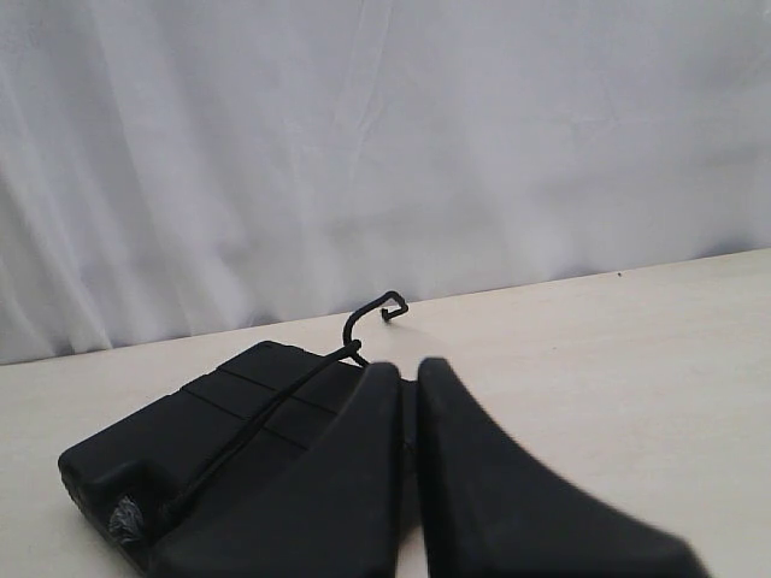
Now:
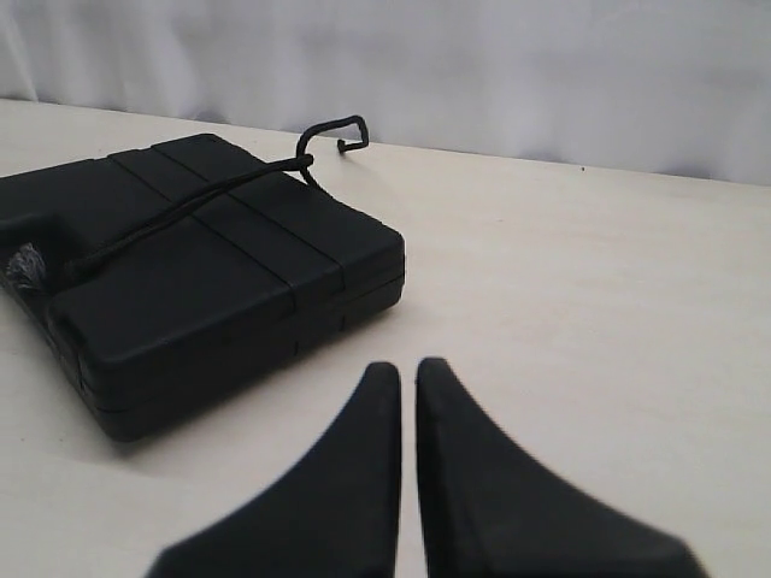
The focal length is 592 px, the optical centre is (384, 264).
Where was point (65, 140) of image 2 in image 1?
[141, 378]
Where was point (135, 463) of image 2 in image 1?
out of view
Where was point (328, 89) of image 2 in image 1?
[361, 267]
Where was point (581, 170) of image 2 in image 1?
[618, 276]
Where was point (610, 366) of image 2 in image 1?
[710, 478]
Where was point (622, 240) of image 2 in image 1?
[681, 337]
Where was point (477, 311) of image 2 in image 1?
[557, 451]
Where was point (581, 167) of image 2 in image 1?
[617, 273]
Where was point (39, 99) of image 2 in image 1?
[113, 346]
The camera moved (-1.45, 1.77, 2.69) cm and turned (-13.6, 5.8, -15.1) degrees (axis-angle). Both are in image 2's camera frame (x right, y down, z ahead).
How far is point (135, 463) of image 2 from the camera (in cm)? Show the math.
In image 1: out of view, so can't triangulate
Estimated depth: about 31.6 cm
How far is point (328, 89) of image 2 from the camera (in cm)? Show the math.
In image 1: (361, 267)
Lens distortion: small
With the camera's turn undone = (361, 267) rotated by (13.6, -5.8, 15.1) degrees = (318, 110)
Shift in y = 110 - 89 = 21 px
Pixels from centre = 110 - 264 = -154 px
Depth = (focal length * move down - pixels from centre * move ahead) / shift = (592 * 1.77 - (-154) * 2.69) / 21 = (1047.84 - (-414.26)) / 21 = 1462.1 / 21 = 69.6 cm
